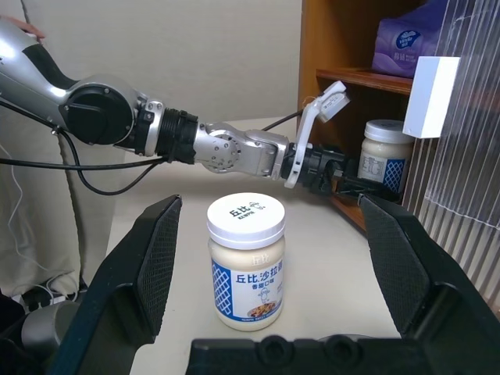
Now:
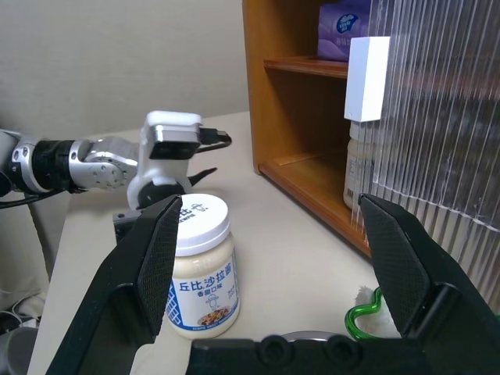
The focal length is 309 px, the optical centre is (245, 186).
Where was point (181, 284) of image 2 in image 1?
[238, 276]
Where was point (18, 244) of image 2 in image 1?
[56, 225]
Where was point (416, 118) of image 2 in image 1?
[480, 138]
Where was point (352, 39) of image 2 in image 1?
[420, 57]
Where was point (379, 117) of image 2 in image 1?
[439, 135]
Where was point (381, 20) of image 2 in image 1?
[452, 40]
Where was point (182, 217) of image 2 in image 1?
[242, 213]
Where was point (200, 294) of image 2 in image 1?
[254, 286]
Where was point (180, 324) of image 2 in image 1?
[229, 314]
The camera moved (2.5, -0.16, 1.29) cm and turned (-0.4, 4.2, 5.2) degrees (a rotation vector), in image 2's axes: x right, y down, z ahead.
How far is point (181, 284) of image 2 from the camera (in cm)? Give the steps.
In image 1: (238, 276)
Lens distortion: small
Corrected for the turn = (238, 276) rotated by (0.4, -4.2, -5.2) degrees = (223, 275)
Parallax in x = 223 - 181 = 42 px
Pixels from centre = 223 - 245 = -22 px
Depth = (focal length * move right - pixels from centre * move ahead) / parallax = (309 * 2.5 - (-22) * 1.29) / 42 = (772.5 - (-28.38)) / 42 = 800.88 / 42 = 19.1 cm
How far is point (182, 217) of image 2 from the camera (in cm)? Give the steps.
In image 1: (242, 213)
Lens distortion: small
Corrected for the turn = (242, 213) rotated by (0.4, -4.2, -5.2) degrees = (222, 212)
Parallax in x = 222 - 182 = 40 px
Pixels from centre = 222 - 245 = -23 px
Depth = (focal length * move right - pixels from centre * move ahead) / parallax = (309 * 2.5 - (-23) * 1.29) / 40 = (772.5 - (-29.67)) / 40 = 802.17 / 40 = 20.1 cm
